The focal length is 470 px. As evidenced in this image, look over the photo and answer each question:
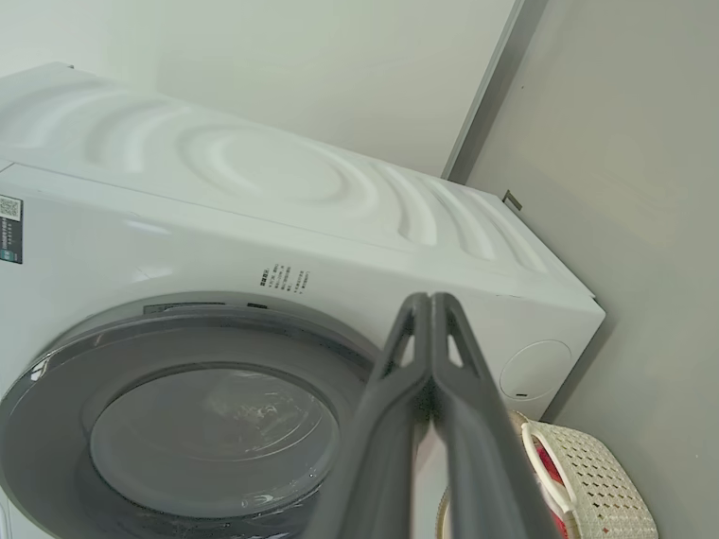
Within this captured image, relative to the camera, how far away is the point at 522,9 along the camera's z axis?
3.243 ft

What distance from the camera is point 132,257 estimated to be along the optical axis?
0.457 meters

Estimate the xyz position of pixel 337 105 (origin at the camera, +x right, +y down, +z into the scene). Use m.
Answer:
(-0.048, -0.350, 1.025)

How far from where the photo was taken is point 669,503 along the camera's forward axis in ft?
1.490

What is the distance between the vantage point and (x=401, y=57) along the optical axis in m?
0.994

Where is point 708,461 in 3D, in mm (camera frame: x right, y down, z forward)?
(362, 200, 427)

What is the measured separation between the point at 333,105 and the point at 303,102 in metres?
0.063

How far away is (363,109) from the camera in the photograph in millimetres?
1034

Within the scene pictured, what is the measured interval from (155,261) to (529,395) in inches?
18.86

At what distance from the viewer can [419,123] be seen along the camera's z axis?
1.058 m

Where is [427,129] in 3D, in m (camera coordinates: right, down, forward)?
(0.152, -0.320, 1.066)

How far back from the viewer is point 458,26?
97.7 cm

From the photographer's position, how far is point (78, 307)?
475 mm

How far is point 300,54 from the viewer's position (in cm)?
97.5
